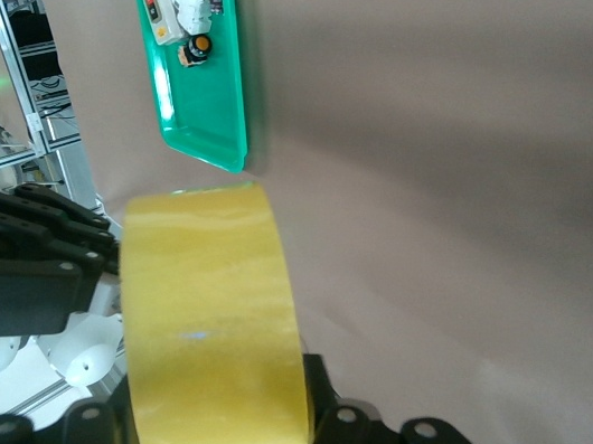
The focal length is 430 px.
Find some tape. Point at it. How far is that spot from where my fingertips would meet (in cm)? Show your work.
Where the fingertips would meet: at (233, 376), depth: about 16.4 cm
Tape: at (216, 374), depth: about 11.5 cm
Forward = object depth - fingertip depth = 11.5 - 16.4 = -4.9 cm
Right of the fingertips: about -0.1 cm
Down from the fingertips: about -1.8 cm
Straight-line distance = sqrt(forward^2 + right^2 + down^2) = sqrt((-4.9)^2 + (-0.1)^2 + (-1.8)^2) = 5.2 cm
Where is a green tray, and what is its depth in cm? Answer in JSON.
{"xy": [198, 98], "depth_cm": 80.0}
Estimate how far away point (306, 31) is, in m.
0.56
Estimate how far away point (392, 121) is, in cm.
52.0
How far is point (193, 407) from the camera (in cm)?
11.5
